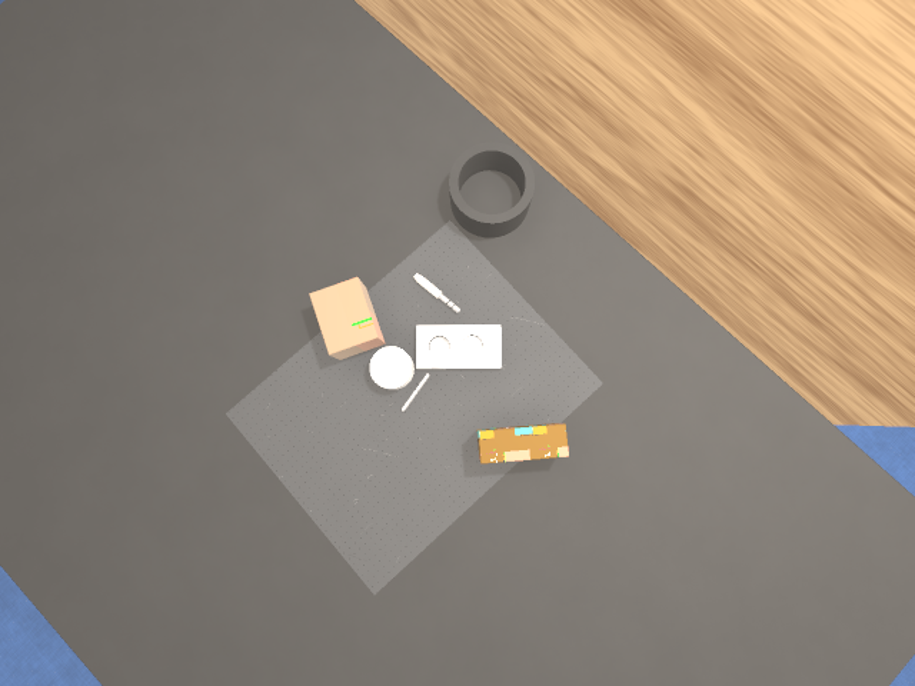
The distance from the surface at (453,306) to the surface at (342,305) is 12.8 cm.
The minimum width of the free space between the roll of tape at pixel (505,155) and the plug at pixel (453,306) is 7.8 cm.
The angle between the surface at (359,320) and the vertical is 90°.
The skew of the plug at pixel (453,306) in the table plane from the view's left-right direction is 40°.
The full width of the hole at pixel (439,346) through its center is 2.5 cm.
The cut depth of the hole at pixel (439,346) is 0.9 cm.
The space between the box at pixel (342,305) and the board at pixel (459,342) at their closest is 3.7 cm.
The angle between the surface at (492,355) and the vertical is 90°.
